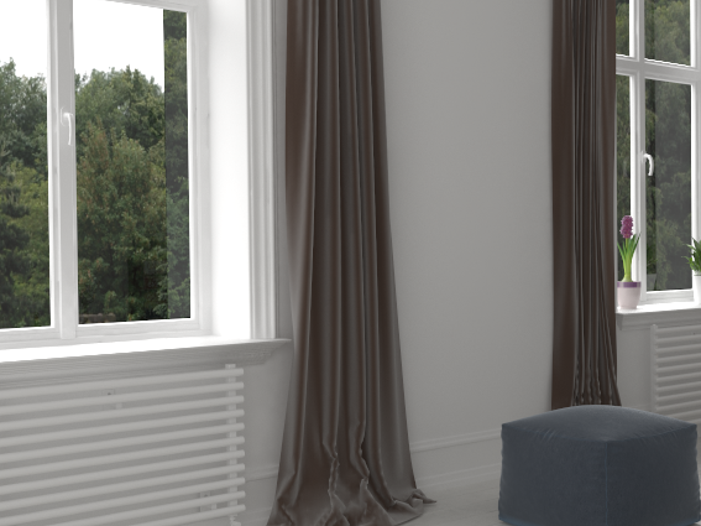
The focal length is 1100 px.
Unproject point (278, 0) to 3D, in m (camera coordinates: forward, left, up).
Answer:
(4.07, 0.26, 0.96)

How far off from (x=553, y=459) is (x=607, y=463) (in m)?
0.20

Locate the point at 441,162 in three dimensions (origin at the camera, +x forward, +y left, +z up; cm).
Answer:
(454, -38, 42)

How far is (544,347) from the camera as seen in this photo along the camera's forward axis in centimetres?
490

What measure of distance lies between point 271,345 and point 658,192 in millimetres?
2851

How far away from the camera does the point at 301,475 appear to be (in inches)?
158

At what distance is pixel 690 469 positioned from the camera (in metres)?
3.73

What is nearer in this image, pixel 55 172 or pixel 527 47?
pixel 55 172

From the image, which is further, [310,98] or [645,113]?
[645,113]

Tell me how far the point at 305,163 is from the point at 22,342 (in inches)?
45.1

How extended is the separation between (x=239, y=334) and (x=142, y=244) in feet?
1.61

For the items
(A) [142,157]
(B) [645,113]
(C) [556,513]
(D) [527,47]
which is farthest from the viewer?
(B) [645,113]

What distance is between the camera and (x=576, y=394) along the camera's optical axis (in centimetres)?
491

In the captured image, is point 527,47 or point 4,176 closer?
point 4,176

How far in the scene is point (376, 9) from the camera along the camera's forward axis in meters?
4.19

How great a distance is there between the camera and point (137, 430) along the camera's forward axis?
12.4 feet

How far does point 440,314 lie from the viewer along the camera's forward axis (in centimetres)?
454

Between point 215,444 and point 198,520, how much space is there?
0.84 ft

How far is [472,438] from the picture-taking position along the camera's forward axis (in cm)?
463

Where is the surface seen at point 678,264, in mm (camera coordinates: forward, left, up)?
(6034, -1843, -7)

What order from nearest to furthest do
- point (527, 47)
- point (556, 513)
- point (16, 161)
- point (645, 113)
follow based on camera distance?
point (556, 513) < point (16, 161) < point (527, 47) < point (645, 113)

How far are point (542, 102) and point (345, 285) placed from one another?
55.9 inches

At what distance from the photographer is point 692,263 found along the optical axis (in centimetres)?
580
